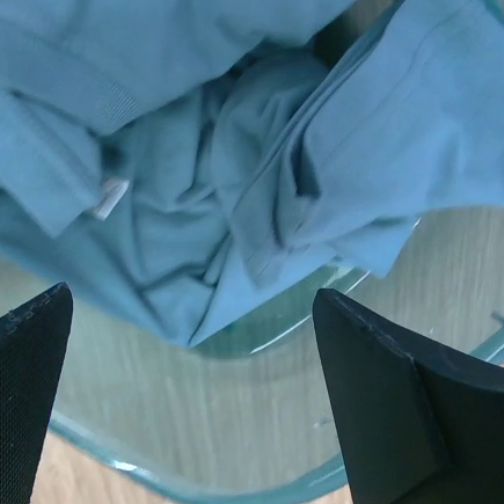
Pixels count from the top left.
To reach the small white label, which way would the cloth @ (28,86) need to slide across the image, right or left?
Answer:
Right
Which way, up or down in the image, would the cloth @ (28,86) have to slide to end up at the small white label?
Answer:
Down
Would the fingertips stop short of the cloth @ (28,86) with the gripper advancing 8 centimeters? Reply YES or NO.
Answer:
NO
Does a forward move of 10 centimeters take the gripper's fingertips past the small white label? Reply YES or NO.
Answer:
YES
